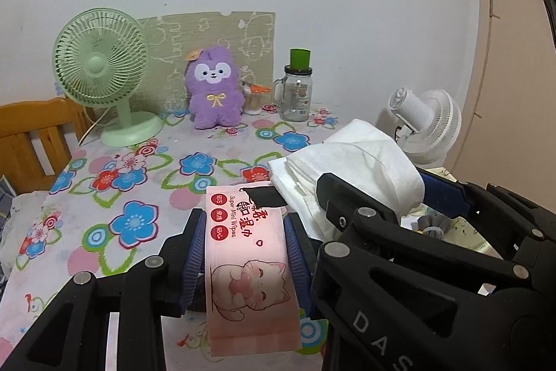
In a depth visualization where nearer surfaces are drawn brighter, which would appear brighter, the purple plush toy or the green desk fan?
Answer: The green desk fan.
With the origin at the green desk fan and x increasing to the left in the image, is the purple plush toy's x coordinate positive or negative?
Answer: Negative.
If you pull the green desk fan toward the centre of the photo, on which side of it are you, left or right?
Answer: Right.
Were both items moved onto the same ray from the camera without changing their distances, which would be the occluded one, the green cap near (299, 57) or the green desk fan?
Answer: The green cap.
